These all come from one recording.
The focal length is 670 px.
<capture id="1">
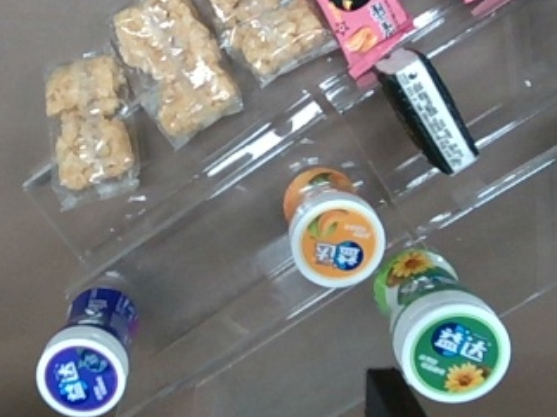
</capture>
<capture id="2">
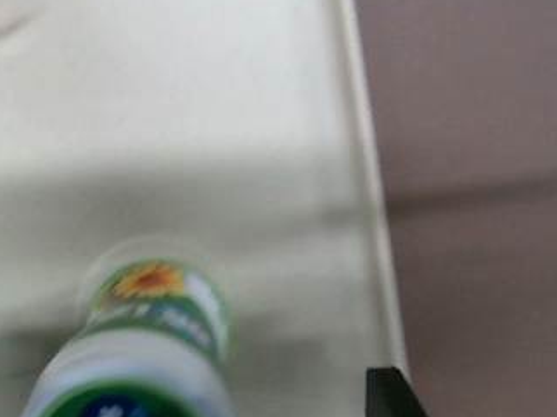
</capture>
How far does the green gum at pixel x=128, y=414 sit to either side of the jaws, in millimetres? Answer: Left: 11 mm.
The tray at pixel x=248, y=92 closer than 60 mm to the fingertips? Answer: No.
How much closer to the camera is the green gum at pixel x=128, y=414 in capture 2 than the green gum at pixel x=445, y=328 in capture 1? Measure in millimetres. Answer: 174 mm.
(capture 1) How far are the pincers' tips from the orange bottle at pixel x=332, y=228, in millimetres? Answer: Approx. 243 mm.
